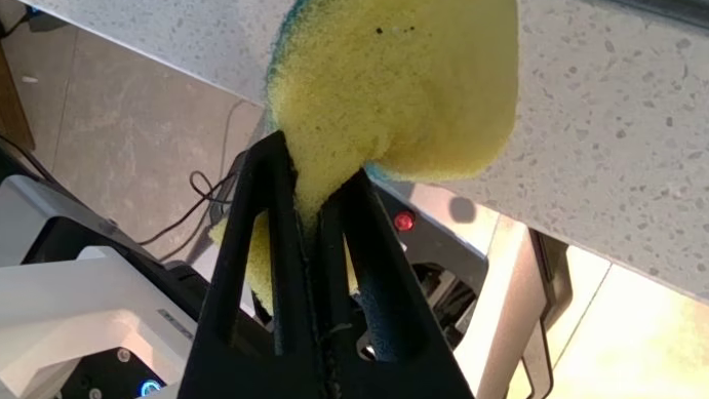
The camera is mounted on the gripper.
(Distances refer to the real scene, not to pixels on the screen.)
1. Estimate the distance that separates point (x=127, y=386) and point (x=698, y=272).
353 millimeters.
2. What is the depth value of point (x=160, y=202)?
1448 millimeters.
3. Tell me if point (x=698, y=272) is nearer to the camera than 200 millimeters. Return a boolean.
False
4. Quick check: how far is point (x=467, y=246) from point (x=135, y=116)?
827 millimeters.
